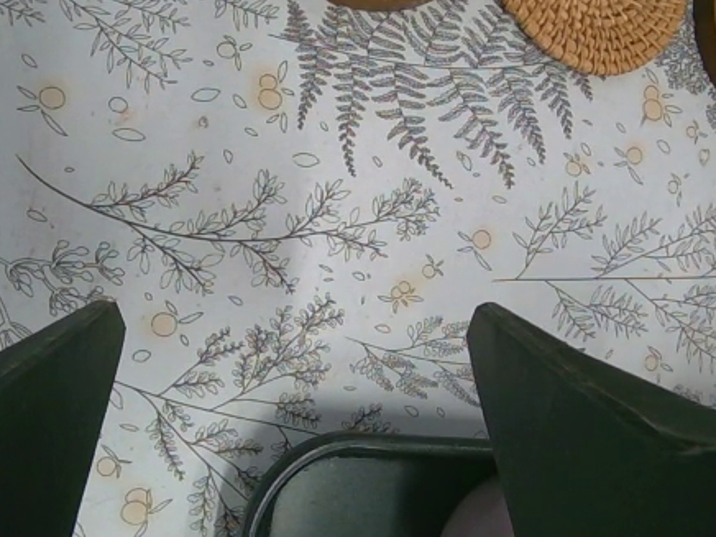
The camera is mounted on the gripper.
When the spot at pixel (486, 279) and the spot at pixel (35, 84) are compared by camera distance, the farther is the spot at pixel (486, 279).
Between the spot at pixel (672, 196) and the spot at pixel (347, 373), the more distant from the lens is the spot at pixel (672, 196).
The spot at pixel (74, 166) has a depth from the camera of 21.6 centimetres.
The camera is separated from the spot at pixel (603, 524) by 8.9 centimetres.
